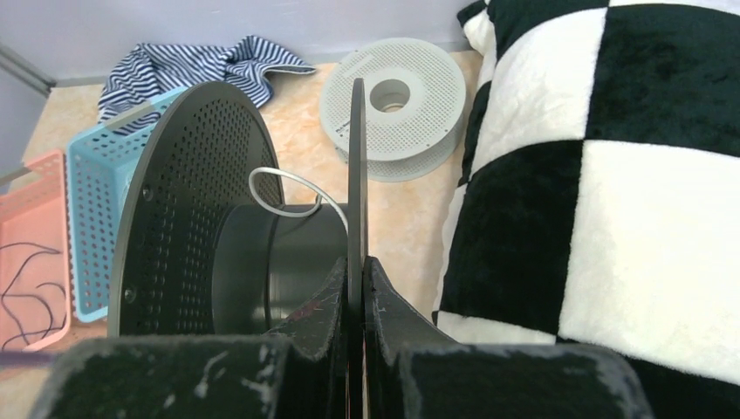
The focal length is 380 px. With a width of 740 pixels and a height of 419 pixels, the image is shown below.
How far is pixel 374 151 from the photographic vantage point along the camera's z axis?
48.3 centimetres

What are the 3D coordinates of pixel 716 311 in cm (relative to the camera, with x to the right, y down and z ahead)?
(21.7, 6.2, 23.4)

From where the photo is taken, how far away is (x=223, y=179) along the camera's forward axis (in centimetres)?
16.4

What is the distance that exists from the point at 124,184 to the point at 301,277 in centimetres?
60.6

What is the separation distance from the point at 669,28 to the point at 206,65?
0.64 m

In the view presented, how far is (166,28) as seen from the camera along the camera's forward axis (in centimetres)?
64.1

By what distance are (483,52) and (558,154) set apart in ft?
0.95

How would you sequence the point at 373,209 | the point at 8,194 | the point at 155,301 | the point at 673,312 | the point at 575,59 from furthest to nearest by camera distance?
the point at 8,194 > the point at 373,209 > the point at 575,59 > the point at 673,312 > the point at 155,301

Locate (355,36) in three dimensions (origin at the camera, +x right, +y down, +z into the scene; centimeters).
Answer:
(-2.5, -29.6, 63.2)

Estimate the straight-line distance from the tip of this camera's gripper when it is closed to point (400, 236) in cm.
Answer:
36.0

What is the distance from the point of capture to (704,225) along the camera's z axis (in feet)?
0.81

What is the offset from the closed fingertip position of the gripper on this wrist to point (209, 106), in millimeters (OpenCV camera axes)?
(-63, -64, 7)

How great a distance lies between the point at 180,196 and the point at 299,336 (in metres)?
0.08

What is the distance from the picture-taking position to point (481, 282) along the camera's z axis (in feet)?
1.01

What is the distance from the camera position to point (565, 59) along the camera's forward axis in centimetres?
33.9

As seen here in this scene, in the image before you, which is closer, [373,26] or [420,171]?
[420,171]

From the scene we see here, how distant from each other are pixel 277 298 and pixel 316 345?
0.09 metres

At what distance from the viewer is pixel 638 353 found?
239 mm

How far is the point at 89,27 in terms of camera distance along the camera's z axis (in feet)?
2.12

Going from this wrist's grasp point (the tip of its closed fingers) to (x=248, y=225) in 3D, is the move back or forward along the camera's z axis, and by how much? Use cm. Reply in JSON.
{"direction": "forward", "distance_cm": 2.0}

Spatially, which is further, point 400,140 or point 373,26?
point 373,26

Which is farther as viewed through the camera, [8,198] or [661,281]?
[8,198]

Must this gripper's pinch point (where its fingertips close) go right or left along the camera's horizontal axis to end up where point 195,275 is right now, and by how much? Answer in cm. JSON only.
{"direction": "left", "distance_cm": 6.1}

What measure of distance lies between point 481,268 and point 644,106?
17.7 cm

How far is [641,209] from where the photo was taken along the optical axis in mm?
262

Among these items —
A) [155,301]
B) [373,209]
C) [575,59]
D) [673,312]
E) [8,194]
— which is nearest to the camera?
[155,301]

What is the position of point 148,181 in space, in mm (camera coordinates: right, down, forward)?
(-69, -10, 117)
